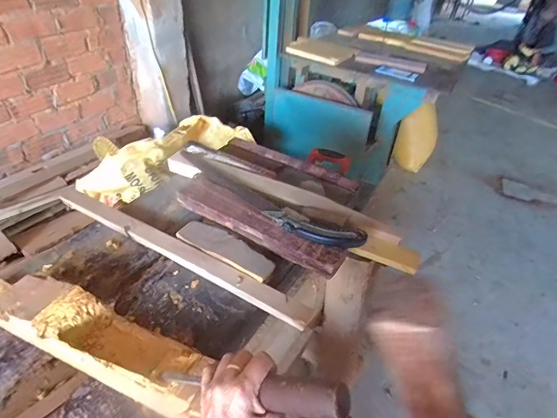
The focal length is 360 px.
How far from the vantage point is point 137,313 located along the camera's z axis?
1.902ft

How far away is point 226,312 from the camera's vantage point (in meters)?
0.597

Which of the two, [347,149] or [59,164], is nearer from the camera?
[59,164]

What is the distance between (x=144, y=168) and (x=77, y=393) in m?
1.027

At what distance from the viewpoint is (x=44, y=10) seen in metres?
1.380

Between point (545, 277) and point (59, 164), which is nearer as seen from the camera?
point (59, 164)

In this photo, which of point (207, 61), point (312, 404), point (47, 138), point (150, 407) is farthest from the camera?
point (207, 61)

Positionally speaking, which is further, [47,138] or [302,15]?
[302,15]

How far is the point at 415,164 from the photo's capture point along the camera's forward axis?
231.3 centimetres

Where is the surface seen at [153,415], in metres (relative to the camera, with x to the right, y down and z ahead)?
(-0.162, 0.267, 0.469)

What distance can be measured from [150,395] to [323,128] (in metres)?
1.631

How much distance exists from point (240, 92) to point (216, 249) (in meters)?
2.121

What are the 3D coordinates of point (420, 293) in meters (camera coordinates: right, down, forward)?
(0.596, 0.356, 1.520)

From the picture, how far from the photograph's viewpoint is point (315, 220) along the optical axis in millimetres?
745

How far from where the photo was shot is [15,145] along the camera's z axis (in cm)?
144.9

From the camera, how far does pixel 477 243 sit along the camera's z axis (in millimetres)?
1859

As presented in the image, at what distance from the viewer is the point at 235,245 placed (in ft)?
2.211

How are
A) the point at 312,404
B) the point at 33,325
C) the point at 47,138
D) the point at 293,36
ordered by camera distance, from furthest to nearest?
1. the point at 293,36
2. the point at 47,138
3. the point at 33,325
4. the point at 312,404

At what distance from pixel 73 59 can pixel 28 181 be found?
0.555 meters

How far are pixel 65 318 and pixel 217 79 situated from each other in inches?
85.66

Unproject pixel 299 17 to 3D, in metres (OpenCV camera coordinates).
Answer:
(0.112, -1.032, 1.948)

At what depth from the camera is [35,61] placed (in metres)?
1.413

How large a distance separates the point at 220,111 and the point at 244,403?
2.376 metres
